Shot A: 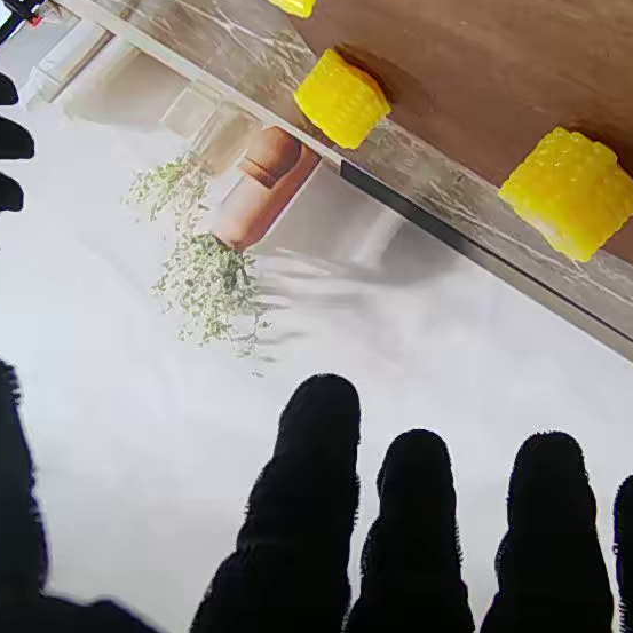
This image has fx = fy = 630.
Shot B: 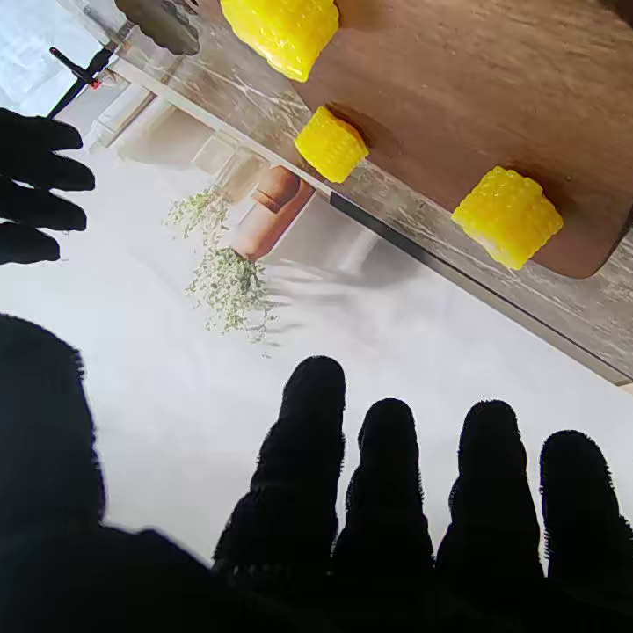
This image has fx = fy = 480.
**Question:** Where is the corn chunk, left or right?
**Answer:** right

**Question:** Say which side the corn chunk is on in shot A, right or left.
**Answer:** right

